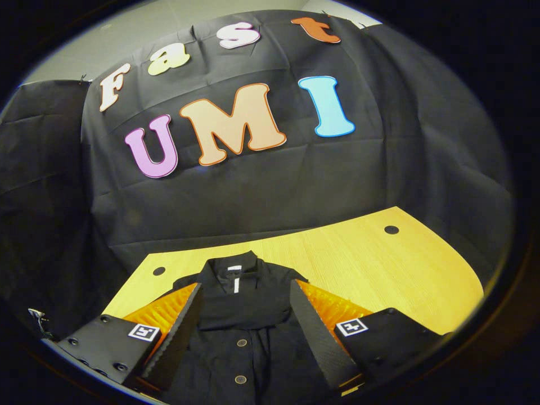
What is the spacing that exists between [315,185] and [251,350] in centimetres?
67.0

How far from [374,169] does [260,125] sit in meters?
0.51

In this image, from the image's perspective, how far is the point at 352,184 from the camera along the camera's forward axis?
72.6cm

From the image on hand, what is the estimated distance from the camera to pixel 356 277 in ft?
1.26

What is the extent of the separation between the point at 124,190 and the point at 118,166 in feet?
0.49

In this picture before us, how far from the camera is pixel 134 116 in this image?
625 mm

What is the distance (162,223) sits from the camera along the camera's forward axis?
788 millimetres

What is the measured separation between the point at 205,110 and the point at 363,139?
25.54 inches

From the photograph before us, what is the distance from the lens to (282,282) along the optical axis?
1.374 ft

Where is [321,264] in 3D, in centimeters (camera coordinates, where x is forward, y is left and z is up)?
(46.6, -14.5, -18.3)

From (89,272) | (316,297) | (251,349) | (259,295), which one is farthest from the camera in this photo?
(89,272)

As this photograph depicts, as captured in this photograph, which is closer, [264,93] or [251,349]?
[251,349]

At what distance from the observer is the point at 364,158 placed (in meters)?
0.69

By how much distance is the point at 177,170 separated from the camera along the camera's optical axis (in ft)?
2.37

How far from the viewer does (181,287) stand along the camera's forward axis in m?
0.43

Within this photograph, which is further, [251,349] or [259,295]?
[259,295]

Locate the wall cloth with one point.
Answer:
(243, 190)

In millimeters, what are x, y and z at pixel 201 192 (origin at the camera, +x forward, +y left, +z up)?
(751, 290, 56)
